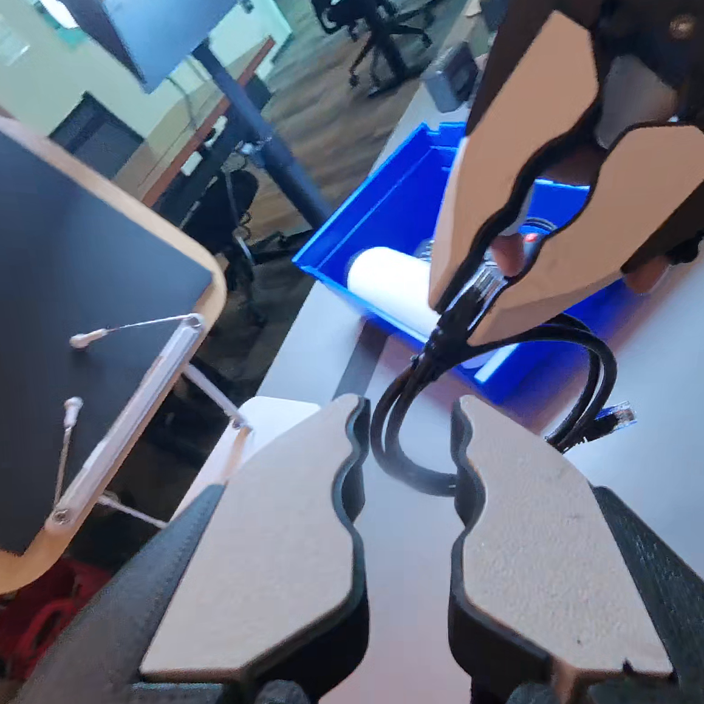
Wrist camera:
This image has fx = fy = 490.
Input: Is it the case that the white roll at (387, 275) is closer to the camera than the blue bin at (383, 206)? Answer yes or no.
Output: Yes
Input: Is it the case that point (109, 70) is closer to the camera than point (595, 296)? Answer yes or no.
Output: No
Input: Is it the case that point (336, 113) is closer to the camera than point (39, 426)? Answer yes or no.
Output: No
